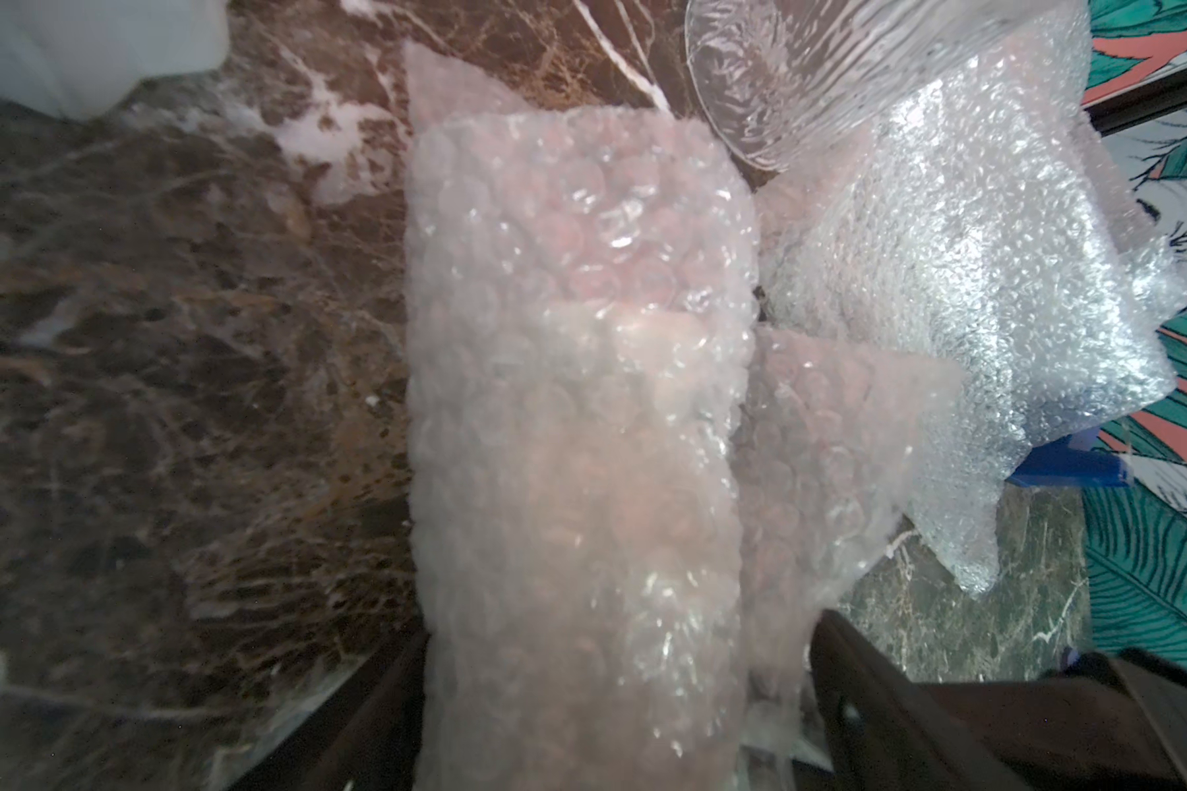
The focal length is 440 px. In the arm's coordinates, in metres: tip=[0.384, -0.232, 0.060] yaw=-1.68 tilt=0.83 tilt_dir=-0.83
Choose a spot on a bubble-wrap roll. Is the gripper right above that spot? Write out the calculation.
Bubble-wrap roll: at (582, 242)
Going straight down, the gripper lands at: (539, 585)
Error right in the image ~ -0.023 m (as if seen from straight overhead; perspective puts the point's pixel right of the landing spot)
Error up in the image ~ 0.069 m
Image right, in the arm's axes = (cos(yaw), sin(yaw)) = (cos(-1.68), sin(-1.68)) = (-0.109, -0.994)
Image up, in the arm's axes = (-sin(yaw), cos(yaw)) = (0.994, -0.109)
Move = error right * image right + error up * image up = -0.023 * (-0.109, -0.994) + 0.069 * (0.994, -0.109) = (0.071, 0.015) m
Target = tip + move = (0.384, -0.232) + (0.071, 0.015) = (0.455, -0.217) m
Distance to move = sqrt(0.071**2 + 0.015**2) = 0.073 m
Lined up (within 0.02 m)? 0.073 >= 0.02, so no
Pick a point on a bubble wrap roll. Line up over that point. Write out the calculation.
Bubble wrap roll: at (938, 242)
Going straight down, the gripper lands at: (539, 585)
Error right in the image ~ 0.251 m
Error up in the image ~ 0.150 m
Image right, in the arm's axes = (cos(yaw), sin(yaw)) = (cos(-1.68), sin(-1.68)) = (-0.109, -0.994)
Image up, in the arm's axes = (-sin(yaw), cos(yaw)) = (0.994, -0.109)
Move = error right * image right + error up * image up = 0.251 * (-0.109, -0.994) + 0.150 * (0.994, -0.109) = (0.122, -0.266) m
Target = tip + move = (0.384, -0.232) + (0.122, -0.266) = (0.506, -0.498) m
Distance to move = sqrt(0.122**2 + (-0.266)**2) = 0.293 m
Already lined up (within 0.02 m)? 0.293 >= 0.02, so no
